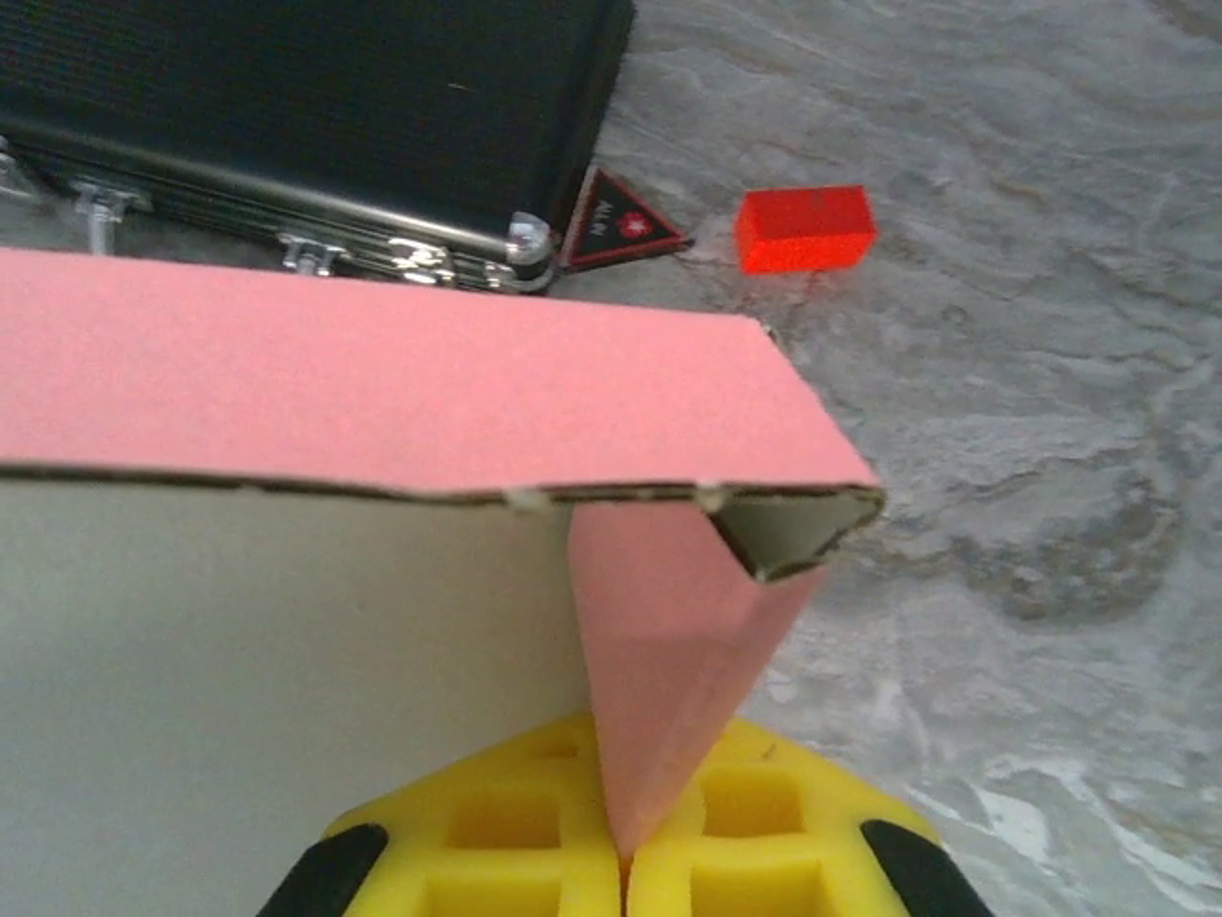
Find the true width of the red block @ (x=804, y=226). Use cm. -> Roughly 4.0 cm.
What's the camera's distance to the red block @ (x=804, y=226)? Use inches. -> Roughly 13.9 in.
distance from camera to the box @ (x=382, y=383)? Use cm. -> Roughly 5.6 cm.
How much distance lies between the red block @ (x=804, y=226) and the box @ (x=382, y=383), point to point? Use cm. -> Roughly 33.3 cm.
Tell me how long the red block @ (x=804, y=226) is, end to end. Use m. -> Roughly 0.067 m.
